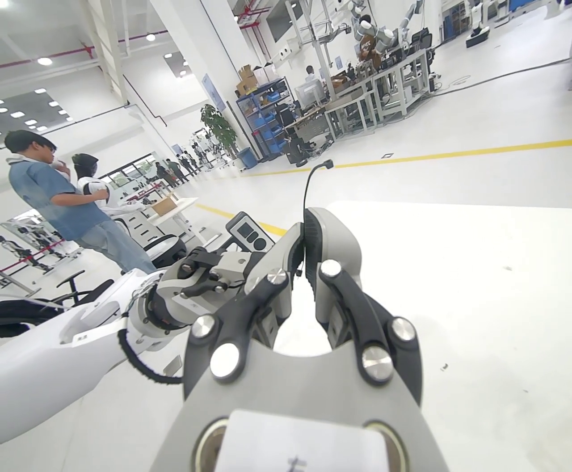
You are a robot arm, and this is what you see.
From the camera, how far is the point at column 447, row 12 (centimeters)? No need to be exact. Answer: Looks like 462cm.
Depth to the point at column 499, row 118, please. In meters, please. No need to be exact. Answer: Somewhere near 2.14m.
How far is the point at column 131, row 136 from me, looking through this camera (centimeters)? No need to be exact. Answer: Around 590cm.
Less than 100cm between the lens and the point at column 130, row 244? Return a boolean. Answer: false
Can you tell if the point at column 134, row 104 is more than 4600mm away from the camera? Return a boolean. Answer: true
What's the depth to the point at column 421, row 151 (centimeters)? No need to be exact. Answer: Estimated at 230cm.
